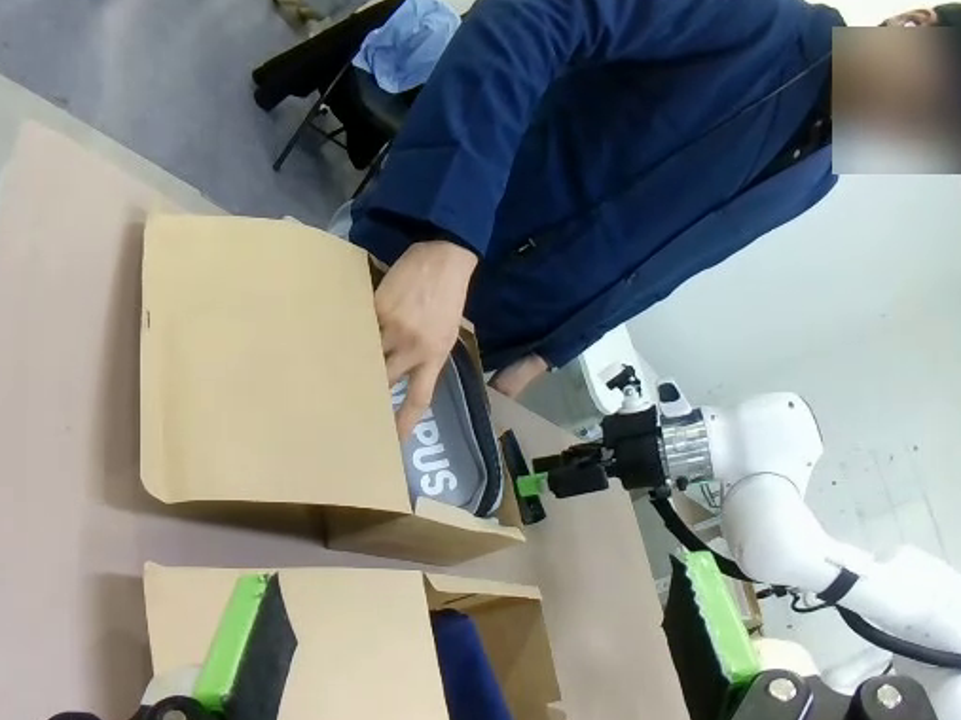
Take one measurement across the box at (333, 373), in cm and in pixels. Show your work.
Real size ≈ 23.8 cm
Edge pixels: (326, 537), (340, 240)
Size in the image = √((340 − 326)² + (537 − 240)²) = 297 px
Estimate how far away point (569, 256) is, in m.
0.855
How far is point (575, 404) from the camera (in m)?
1.653
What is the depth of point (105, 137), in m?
1.480
